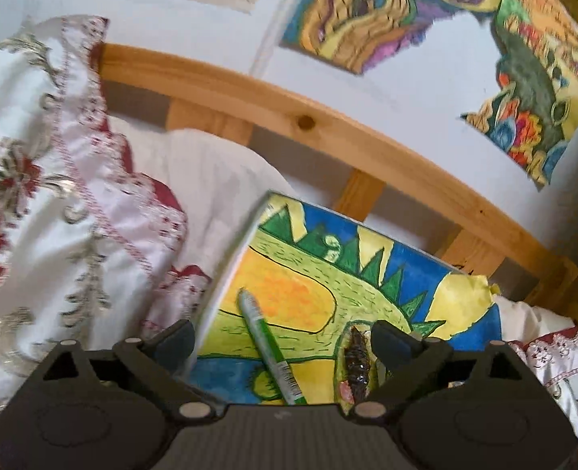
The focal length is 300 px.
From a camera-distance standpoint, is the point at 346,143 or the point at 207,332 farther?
the point at 346,143

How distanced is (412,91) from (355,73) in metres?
0.088

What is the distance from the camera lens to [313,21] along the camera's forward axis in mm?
338

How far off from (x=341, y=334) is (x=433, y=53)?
405mm

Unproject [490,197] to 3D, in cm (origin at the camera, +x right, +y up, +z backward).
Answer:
(35.4, 7.0, -43.6)

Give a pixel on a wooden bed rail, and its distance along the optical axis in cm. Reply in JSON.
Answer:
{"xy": [321, 133], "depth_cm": 35.6}

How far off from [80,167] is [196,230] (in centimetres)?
14.6

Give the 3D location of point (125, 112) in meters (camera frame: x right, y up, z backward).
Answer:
(-0.235, 0.180, -0.360)

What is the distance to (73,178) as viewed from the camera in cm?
23.2

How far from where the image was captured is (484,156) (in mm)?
404

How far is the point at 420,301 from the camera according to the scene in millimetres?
359

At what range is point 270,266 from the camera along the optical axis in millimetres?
329

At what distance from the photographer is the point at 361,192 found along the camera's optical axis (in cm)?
39.1

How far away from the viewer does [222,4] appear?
0.330m

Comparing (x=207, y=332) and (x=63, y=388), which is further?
(x=207, y=332)

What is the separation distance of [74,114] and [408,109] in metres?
0.440

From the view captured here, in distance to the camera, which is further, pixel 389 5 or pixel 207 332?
pixel 389 5

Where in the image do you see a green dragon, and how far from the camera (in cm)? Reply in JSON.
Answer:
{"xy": [345, 278], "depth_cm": 34.9}

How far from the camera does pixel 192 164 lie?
0.325m
